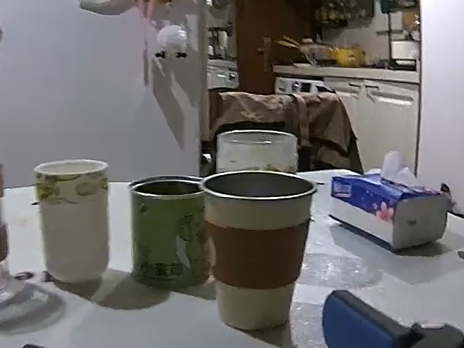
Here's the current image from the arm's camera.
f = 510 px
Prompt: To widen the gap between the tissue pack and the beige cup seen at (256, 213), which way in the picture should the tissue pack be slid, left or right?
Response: Right.

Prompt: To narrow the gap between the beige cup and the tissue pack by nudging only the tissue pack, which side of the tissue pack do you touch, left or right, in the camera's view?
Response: Right.

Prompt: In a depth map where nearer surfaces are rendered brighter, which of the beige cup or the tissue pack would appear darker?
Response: The tissue pack.

